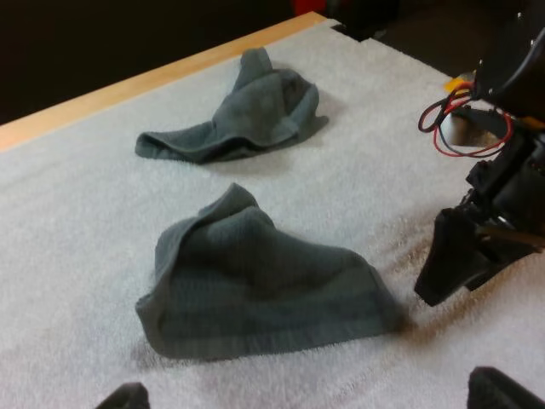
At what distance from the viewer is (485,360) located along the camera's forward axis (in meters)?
0.382

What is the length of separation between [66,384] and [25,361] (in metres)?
0.036

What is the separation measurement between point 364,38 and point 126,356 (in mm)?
530

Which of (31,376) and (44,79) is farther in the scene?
(44,79)

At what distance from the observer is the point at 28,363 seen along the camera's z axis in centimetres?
36.6

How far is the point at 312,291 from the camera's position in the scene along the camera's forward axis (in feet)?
1.330

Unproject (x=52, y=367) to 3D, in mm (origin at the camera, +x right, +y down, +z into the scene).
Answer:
(-162, 108, 365)

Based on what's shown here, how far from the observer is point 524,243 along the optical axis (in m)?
0.322

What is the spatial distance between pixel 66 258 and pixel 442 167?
0.354 m

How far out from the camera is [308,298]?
0.402m

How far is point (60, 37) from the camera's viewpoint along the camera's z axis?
717mm

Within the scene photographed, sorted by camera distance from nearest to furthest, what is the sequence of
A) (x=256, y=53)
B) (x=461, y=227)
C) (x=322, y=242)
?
(x=461, y=227) < (x=322, y=242) < (x=256, y=53)

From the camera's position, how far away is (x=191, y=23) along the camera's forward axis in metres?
0.766

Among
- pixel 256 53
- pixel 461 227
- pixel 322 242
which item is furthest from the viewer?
pixel 256 53

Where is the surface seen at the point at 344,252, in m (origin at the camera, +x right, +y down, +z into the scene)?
(0.050, 0.033, 0.433)

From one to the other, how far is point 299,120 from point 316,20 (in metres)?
0.263

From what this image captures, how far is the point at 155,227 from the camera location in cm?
44.6

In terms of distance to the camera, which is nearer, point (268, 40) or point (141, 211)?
point (141, 211)

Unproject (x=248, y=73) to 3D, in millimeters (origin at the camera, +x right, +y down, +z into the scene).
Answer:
(-40, -155, 577)

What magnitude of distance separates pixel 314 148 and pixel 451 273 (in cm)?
22.2

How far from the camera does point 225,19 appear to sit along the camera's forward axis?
78.8 cm

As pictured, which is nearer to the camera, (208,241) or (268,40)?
(208,241)

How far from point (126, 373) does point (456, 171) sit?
35.0 centimetres
